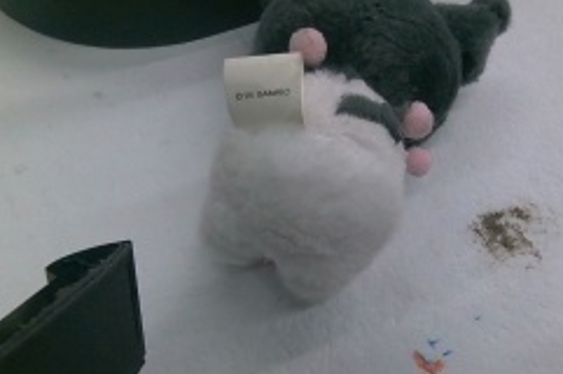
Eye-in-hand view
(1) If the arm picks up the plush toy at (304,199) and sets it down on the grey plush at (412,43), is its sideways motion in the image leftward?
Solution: no
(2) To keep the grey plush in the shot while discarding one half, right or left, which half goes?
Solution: left
